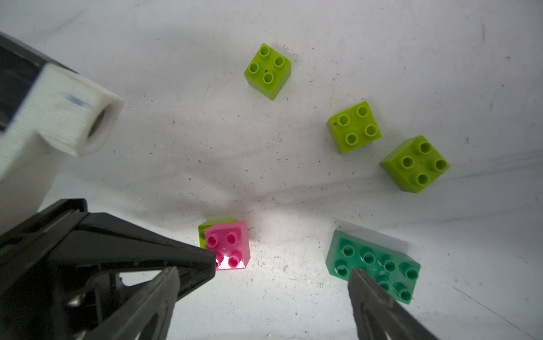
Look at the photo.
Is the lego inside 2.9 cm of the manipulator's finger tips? No.
